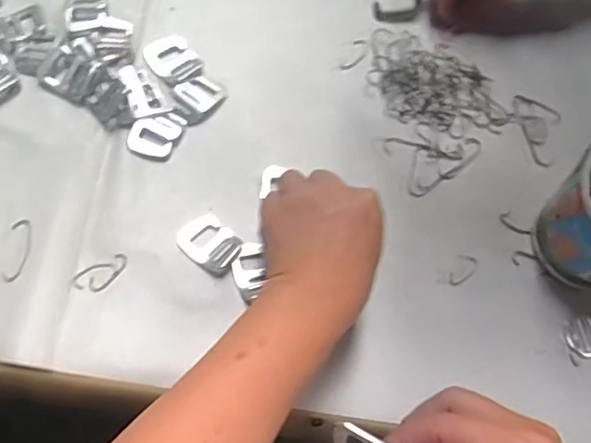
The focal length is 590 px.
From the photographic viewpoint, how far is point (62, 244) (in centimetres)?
42.0

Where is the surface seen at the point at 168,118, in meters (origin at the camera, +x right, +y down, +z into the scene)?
(-0.102, -0.080, 0.474)

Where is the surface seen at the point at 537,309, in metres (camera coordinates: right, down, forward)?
(0.176, 0.067, 0.457)

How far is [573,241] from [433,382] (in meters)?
0.136

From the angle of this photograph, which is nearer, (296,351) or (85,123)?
(296,351)

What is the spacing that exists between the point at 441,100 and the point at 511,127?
0.059 m

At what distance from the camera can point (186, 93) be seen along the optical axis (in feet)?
1.587

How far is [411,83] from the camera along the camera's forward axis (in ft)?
1.706

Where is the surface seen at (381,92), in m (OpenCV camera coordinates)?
(0.067, -0.101, 0.514)

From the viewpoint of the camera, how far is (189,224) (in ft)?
1.459

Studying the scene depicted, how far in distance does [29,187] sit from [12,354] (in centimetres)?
13.0

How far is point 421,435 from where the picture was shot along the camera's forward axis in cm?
29.3

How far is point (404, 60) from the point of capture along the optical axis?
531 mm

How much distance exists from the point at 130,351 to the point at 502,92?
36.6 cm

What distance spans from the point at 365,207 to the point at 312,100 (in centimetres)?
16.1

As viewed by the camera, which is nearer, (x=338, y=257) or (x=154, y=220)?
(x=338, y=257)

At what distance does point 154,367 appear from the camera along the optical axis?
393 mm

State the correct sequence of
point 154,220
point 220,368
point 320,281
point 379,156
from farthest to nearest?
point 379,156
point 154,220
point 320,281
point 220,368

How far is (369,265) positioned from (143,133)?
21.4cm

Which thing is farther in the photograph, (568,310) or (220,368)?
(568,310)

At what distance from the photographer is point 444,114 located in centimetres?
51.7

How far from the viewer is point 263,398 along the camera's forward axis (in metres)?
0.306

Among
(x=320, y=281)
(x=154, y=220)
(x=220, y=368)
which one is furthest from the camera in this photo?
(x=154, y=220)
